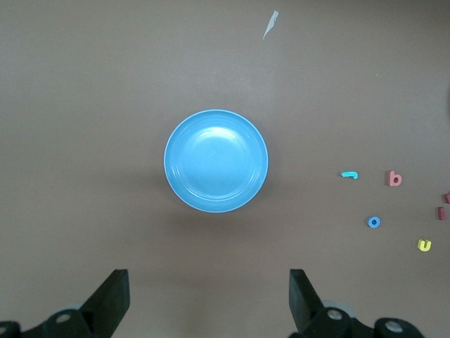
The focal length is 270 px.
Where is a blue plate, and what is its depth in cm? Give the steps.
Position in the image: (216, 158)
Endpoints: (179, 124), (252, 197)
Apparent span = √((252 - 179)² + (197 - 124)²) = 103 px
Actual span ≈ 19.6 cm
Distance from the camera = focal length × actual span / apparent span = 270 × 19.6 / 103 = 51.4 cm
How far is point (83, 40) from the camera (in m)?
0.494
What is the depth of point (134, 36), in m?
0.497
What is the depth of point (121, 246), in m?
0.564
